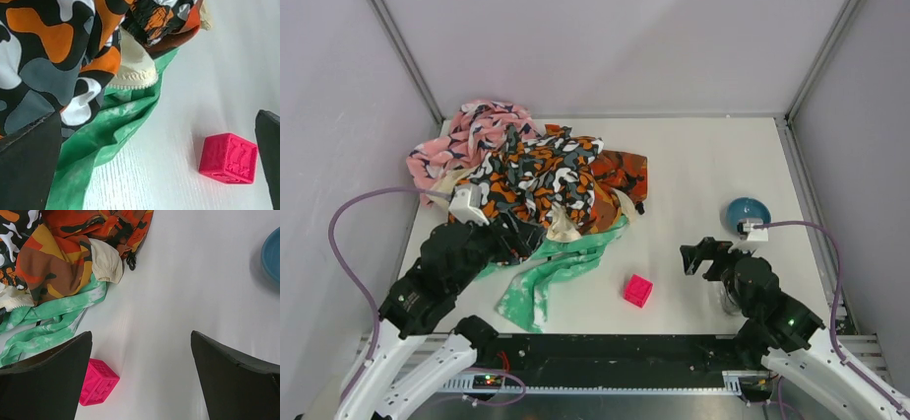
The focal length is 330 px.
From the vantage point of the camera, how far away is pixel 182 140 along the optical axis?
45.7 cm

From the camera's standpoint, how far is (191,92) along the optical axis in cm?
47.9

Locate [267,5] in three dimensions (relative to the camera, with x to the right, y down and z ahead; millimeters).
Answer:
(241, -188, 601)

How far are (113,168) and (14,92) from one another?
235 mm

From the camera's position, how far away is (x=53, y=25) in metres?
0.20

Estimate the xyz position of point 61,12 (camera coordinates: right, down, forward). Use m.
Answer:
(-0.047, -0.056, 0.199)

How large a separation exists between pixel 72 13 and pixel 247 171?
1.093ft

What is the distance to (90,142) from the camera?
37.0 cm

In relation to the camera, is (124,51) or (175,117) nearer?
(124,51)

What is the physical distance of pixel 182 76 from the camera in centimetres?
47.7

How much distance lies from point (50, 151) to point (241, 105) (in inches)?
16.84

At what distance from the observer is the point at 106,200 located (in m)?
0.40

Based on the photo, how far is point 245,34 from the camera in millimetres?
557

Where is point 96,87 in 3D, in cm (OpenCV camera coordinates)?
(-2.9, -1.2, 22.8)

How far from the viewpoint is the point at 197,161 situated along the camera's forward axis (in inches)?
18.18

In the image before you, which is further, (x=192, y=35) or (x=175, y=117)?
(x=175, y=117)

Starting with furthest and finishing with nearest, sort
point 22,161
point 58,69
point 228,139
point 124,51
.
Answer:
point 228,139 > point 124,51 > point 58,69 > point 22,161

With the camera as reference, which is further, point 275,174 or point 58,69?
point 58,69

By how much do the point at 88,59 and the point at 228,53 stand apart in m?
0.36

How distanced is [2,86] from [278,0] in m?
0.59

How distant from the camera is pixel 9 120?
19.5 cm

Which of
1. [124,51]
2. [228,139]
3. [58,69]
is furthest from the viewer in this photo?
[228,139]

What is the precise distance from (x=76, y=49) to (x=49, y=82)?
0.081 feet
